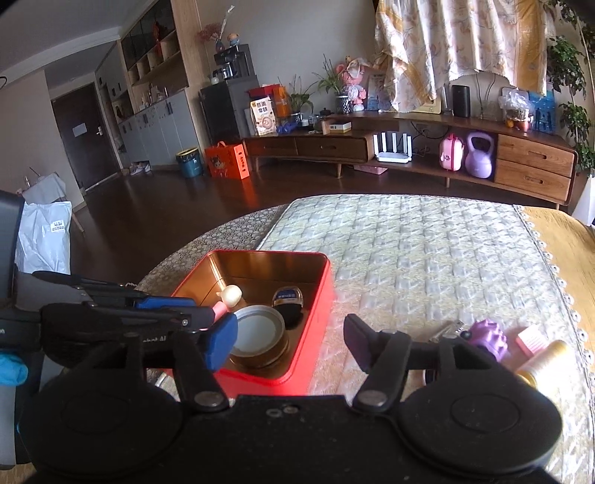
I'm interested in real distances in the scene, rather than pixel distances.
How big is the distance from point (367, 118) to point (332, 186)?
0.541 meters

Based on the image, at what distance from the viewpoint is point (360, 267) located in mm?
403

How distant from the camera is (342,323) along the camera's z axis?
1.060 ft

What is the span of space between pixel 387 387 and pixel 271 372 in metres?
0.239

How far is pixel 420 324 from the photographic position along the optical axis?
0.296 metres

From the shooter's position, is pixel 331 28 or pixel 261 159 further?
pixel 261 159

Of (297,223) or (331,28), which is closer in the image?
(297,223)

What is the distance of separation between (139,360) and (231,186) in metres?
2.337

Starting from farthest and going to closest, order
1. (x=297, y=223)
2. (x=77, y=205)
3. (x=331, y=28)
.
(x=77, y=205)
(x=331, y=28)
(x=297, y=223)

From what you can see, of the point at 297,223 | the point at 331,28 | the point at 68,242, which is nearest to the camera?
the point at 297,223

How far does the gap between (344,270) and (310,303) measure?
3.33 inches

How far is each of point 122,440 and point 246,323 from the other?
28.0cm

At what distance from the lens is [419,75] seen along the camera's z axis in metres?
1.321

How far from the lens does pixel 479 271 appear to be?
0.340 m

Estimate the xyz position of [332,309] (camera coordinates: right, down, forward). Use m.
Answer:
(0.051, 0.070, 0.345)

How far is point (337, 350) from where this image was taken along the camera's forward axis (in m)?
0.293

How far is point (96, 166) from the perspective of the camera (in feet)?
13.254

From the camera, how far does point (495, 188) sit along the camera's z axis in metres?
1.319

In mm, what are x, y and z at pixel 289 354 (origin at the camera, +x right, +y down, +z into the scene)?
(-3, 110, 294)

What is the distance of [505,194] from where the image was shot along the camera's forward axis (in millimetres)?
1273

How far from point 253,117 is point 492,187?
1.890 meters

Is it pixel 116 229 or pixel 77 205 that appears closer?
pixel 116 229

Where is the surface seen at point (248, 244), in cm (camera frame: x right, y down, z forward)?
(-8.3, -1.9, 52.1)
